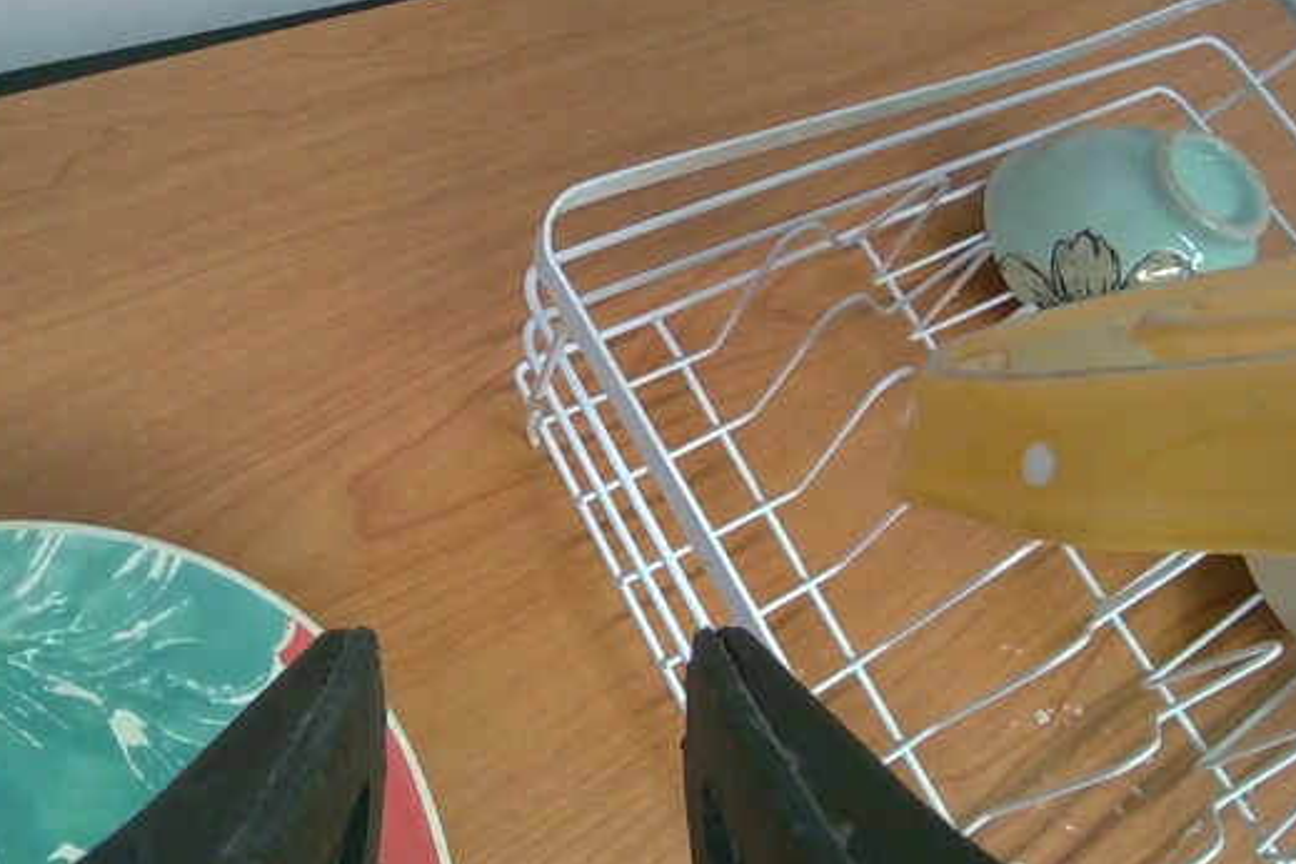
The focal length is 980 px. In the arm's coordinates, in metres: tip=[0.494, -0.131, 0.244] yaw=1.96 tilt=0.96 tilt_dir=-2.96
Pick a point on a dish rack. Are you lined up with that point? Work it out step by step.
Dish rack: at (1107, 715)
Where the gripper would land if lowered straight down: (323, 801)
Gap right in the picture ≈ 0.293 m
Gap up in the picture ≈ 0.032 m
Picture right, in the arm's axes = (cos(yaw), sin(yaw)) = (cos(1.96), sin(1.96)) = (-0.379, 0.925)
Picture up, in the arm's axes = (-sin(yaw), cos(yaw)) = (-0.925, -0.379)
Move = gap right × picture right + gap up × picture up = 0.293 × (-0.379, 0.925) + 0.032 × (-0.925, -0.379) = (-0.141, 0.259) m
Target = tip + move = (0.494, -0.131) + (-0.141, 0.259) = (0.353, 0.128) m
Distance to move = √((-0.141)² + 0.259²) = 0.295 m
Lined up (within 0.02 m)? 0.295 ≥ 0.02, so no
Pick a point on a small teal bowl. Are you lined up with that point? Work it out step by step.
Small teal bowl: at (1094, 211)
Where the gripper would land if lowered straight down: (323, 801)
Gap right in the picture ≈ 0.282 m
Gap up in the picture ≈ 0.215 m
Picture right, in the arm's axes = (cos(yaw), sin(yaw)) = (cos(1.96), sin(1.96)) = (-0.379, 0.925)
Picture up, in the arm's axes = (-sin(yaw), cos(yaw)) = (-0.925, -0.379)
Move = gap right × picture right + gap up × picture up = 0.282 × (-0.379, 0.925) + 0.215 × (-0.925, -0.379) = (-0.306, 0.179) m
Target = tip + move = (0.494, -0.131) + (-0.306, 0.179) = (0.188, 0.048) m
Distance to move = √((-0.306)² + 0.179²) = 0.355 m
Lined up (within 0.02 m)? 0.355 ≥ 0.02, so no
